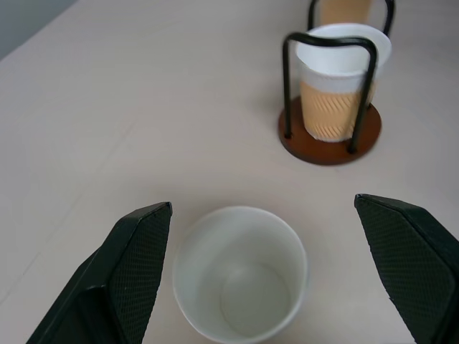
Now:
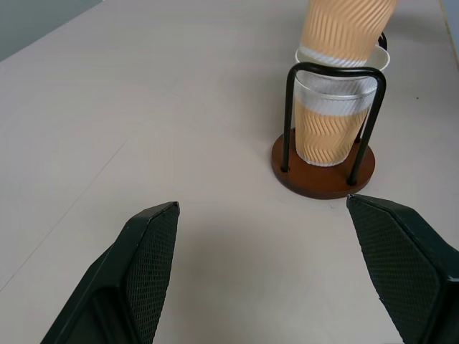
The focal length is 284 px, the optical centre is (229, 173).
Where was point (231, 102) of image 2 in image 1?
[239, 72]
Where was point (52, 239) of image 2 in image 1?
[78, 209]
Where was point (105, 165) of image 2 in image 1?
[121, 141]
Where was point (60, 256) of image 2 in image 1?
[86, 223]
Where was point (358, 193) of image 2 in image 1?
[364, 158]
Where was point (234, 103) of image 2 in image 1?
[243, 73]
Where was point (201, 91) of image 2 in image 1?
[210, 63]
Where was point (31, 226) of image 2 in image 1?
[59, 198]
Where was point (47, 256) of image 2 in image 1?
[75, 224]
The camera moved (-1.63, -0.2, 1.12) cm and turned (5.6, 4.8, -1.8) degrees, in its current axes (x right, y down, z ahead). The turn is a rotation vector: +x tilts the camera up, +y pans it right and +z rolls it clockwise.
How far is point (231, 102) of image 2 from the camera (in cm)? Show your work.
Match in image 1: (239, 72)
Lens distortion: small
Without the rotation = (239, 72) rotated by (-5.6, -4.8, 1.8) degrees = (218, 102)
Disparity in x = 218 - 231 = -13 px
Pixels from centre = 218 - 229 = -11 px
Depth = (focal length * move right - pixels from centre * move ahead) / disparity = (284 * (-1.63) - (-11) * 1.12) / (-13) = (-462.92 - (-12.32)) / (-13) = -450.6 / (-13) = 34.7 cm
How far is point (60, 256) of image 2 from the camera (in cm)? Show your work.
Match in image 1: (86, 223)
Lens distortion: small
Without the rotation = (86, 223) rotated by (-5.6, -4.8, 1.8) degrees = (49, 250)
Disparity in x = 49 - 60 = -11 px
Pixels from centre = 49 - 229 = -180 px
Depth = (focal length * move right - pixels from centre * move ahead) / disparity = (284 * (-1.63) - (-180) * 1.12) / (-11) = (-462.92 - (-201.6)) / (-11) = -261.32 / (-11) = 23.8 cm
